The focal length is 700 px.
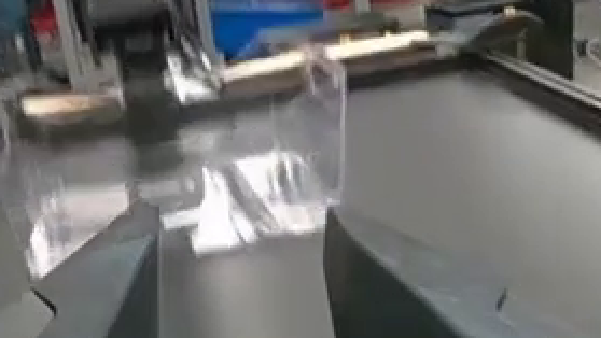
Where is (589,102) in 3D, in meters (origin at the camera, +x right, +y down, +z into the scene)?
(0.244, -0.060, 0.650)

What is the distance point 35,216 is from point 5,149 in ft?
0.17

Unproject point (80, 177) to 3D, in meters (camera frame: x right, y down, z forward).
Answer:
(-0.147, 0.006, 0.455)

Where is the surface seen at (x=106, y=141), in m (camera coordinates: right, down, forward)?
(-0.131, -0.019, 0.458)

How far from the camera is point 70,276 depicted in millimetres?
77

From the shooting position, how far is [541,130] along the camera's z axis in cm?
64.5

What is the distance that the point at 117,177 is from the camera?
1.511 ft

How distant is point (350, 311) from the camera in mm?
98

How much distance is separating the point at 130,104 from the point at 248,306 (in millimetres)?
154

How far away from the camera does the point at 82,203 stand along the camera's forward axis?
46.0 centimetres

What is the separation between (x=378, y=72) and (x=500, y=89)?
142 mm

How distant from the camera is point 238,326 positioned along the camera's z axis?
0.41m

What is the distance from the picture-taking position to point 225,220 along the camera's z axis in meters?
0.50

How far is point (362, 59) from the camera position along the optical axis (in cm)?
83.5

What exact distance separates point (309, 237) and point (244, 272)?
60mm

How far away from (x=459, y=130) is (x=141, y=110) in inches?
12.48

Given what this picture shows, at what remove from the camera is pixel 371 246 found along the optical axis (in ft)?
0.31
